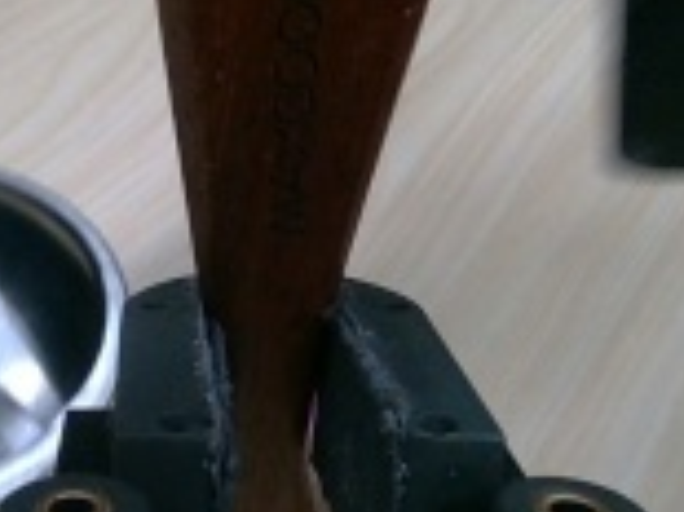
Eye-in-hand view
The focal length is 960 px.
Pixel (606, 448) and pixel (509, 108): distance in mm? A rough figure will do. approximately 166 millimeters
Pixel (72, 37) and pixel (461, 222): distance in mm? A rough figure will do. approximately 182 millimeters
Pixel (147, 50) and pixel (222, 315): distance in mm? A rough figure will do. approximately 332 millimeters
